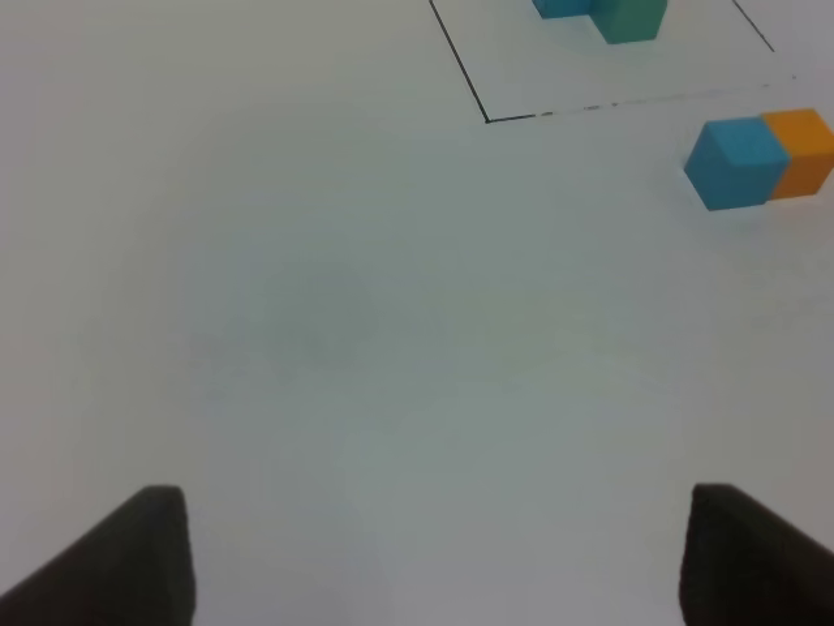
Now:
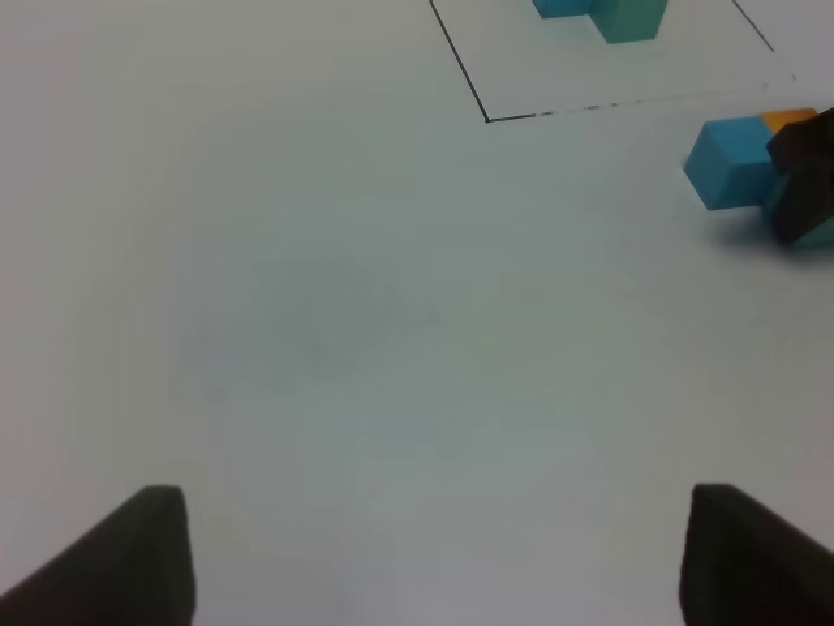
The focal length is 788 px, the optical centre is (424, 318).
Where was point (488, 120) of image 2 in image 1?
[487, 121]
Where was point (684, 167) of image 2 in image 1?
[684, 168]
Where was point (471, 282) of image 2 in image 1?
[471, 282]
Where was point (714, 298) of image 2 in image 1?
[715, 298]
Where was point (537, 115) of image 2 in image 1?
[537, 115]
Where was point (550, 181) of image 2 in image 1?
[550, 182]
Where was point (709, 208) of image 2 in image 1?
[710, 208]
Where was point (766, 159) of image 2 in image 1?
[767, 160]
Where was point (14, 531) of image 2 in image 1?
[13, 533]
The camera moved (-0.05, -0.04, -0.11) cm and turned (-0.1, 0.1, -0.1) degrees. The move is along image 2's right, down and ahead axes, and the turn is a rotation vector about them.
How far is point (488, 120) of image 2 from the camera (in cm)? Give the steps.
Match in image 1: (487, 121)
Lens distortion: small
With the camera's turn undone = (487, 121) rotated by (0.1, -0.1, 0.1) degrees = (486, 120)
Parallax in x = 486 - 488 = -2 px, too small to triangulate
Depth ≈ 53.0 cm
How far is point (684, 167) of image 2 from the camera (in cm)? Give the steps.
Match in image 1: (684, 168)
Lens distortion: small
With the camera's turn undone = (684, 168) rotated by (0.1, -0.1, 0.1) degrees = (683, 167)
Parallax in x = 683 - 684 = -1 px, too small to triangulate
Depth ≈ 51.4 cm
